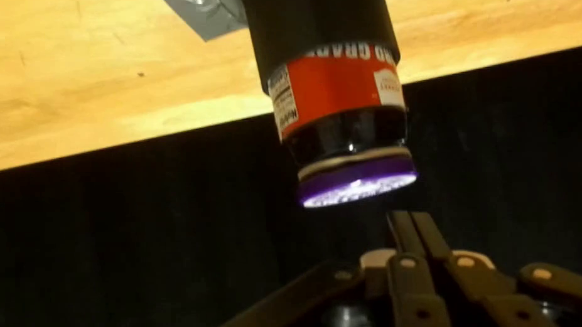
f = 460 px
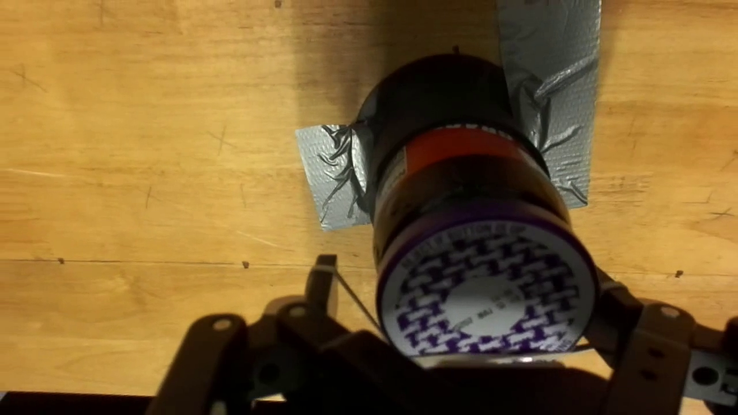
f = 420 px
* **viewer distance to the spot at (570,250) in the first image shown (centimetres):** 70.2
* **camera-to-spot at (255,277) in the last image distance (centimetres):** 30.3
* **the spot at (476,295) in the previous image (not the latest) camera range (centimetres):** 10.8
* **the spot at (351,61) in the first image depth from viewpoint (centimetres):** 22.5
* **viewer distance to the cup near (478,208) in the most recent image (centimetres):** 12.0
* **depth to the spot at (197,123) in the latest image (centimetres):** 24.6
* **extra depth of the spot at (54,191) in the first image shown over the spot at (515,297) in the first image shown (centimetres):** 69.5
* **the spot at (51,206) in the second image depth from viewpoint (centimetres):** 28.2
